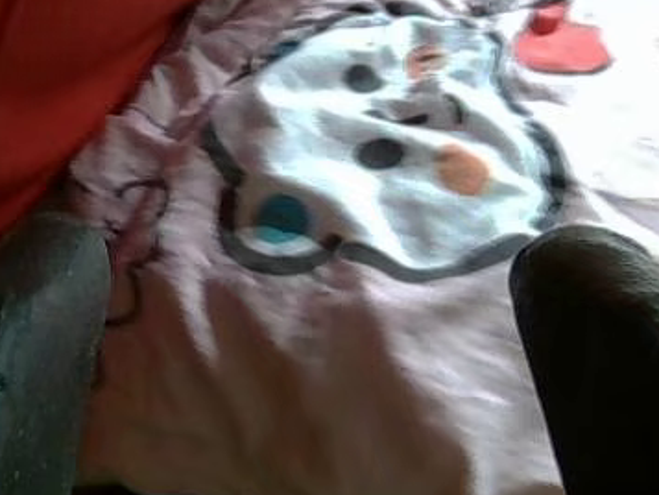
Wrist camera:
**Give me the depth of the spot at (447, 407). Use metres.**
0.283 m

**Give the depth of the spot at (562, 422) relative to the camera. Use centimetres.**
9.3 cm

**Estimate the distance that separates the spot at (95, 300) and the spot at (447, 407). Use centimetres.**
21.1 cm

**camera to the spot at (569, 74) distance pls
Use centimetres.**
40.7 cm

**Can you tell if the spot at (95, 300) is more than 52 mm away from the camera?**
Yes

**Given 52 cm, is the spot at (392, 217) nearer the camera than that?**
Yes

